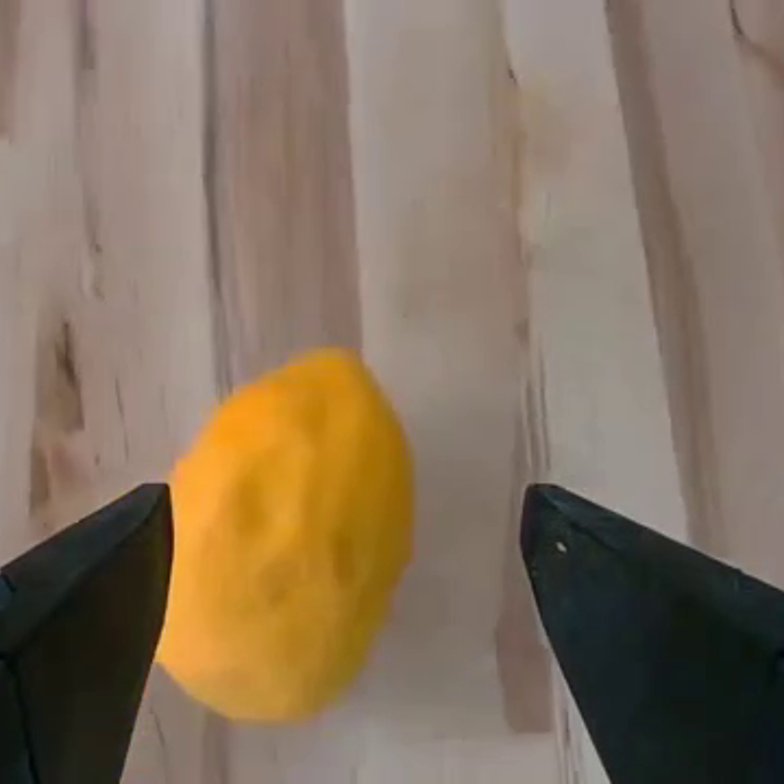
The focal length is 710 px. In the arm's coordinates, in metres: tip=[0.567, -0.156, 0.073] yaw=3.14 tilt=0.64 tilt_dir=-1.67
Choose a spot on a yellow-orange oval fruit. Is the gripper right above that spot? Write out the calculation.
Yellow-orange oval fruit: at (288, 534)
Spot straight below the gripper: (337, 536)
Gap right in the image: about -0.010 m
Gap up in the image: about 0.000 m
Image right, in the arm's axes = (cos(yaw), sin(yaw)) = (cos(3.14), sin(3.14)) = (-1.000, 0.002)
Image up, in the arm's axes = (-sin(yaw), cos(yaw)) = (-0.002, -1.000)
Move = gap right * image right + gap up * image up = -0.010 * (-1.000, 0.002) + 0.000 * (-0.002, -1.000) = (0.010, 0.000) m
Goal = tip + move = (0.567, -0.156) + (0.010, 0.000) = (0.577, -0.156) m
Length of the move = sqrt(0.010^2 + 0.000^2) = 0.010 m
Lined up (within 0.02 m)? 0.010 < 0.02, so yes
